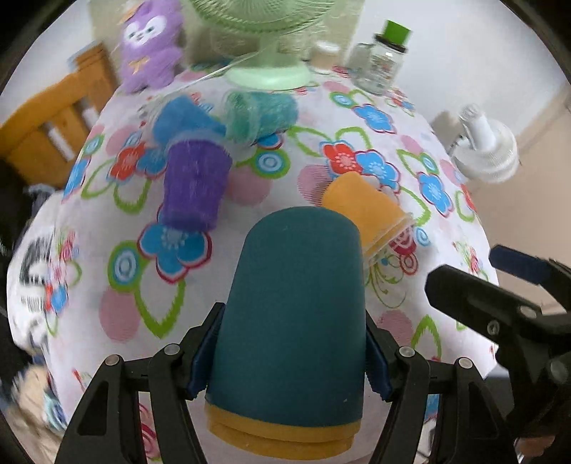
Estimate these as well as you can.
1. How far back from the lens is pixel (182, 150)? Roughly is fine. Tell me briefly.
Estimated at 0.16 metres.
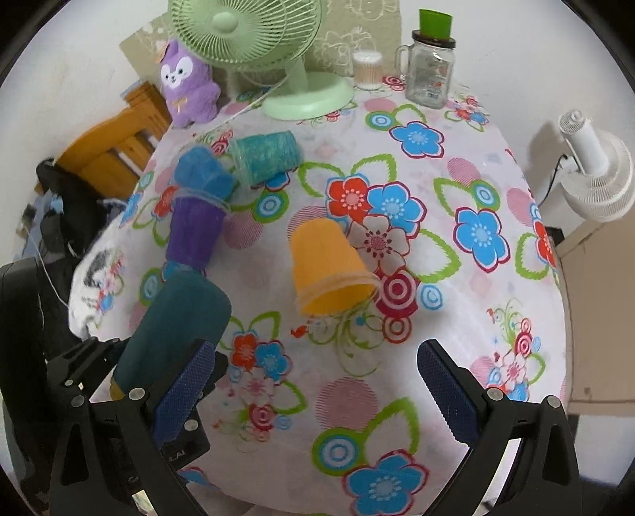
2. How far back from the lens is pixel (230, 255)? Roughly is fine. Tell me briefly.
Estimated at 0.28 metres.
